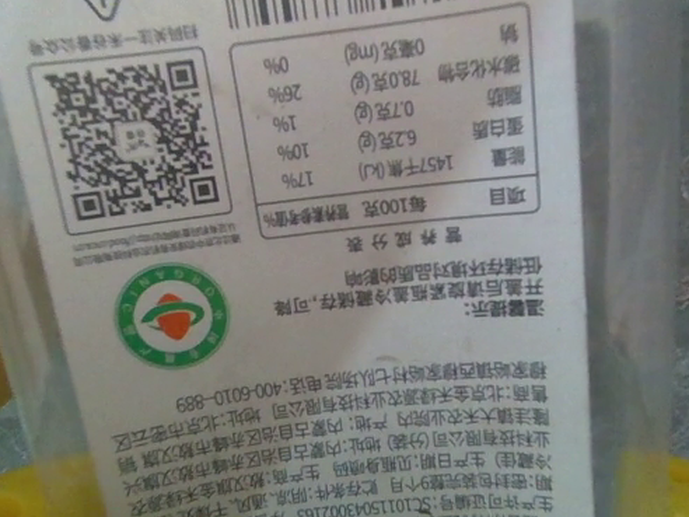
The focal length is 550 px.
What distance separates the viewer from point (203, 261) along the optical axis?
0.064 m

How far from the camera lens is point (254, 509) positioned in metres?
0.068

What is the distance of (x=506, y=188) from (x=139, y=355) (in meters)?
0.046

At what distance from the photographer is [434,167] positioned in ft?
0.200

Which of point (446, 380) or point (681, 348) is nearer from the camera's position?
point (446, 380)

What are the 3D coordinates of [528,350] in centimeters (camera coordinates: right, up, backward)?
(2.2, -1.1, -6.3)

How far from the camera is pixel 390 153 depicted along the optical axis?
2.40 inches

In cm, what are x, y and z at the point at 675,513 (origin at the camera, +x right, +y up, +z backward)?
(4.1, -3.1, -6.4)

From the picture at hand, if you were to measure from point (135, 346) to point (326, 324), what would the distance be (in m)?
0.022

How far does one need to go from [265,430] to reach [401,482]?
18 millimetres

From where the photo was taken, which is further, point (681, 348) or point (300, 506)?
point (681, 348)

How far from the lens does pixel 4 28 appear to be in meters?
0.060

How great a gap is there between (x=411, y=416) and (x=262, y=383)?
18 mm

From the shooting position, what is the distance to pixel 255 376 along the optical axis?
66 millimetres

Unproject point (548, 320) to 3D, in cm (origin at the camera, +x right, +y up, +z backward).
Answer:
(2.4, -0.7, -6.2)

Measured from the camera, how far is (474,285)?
0.206ft

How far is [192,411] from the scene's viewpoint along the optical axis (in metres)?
0.066

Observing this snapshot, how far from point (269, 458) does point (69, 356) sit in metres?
0.026

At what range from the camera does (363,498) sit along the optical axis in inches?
2.66

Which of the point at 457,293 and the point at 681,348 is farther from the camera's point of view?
the point at 681,348

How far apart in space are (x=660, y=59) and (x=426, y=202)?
0.251ft
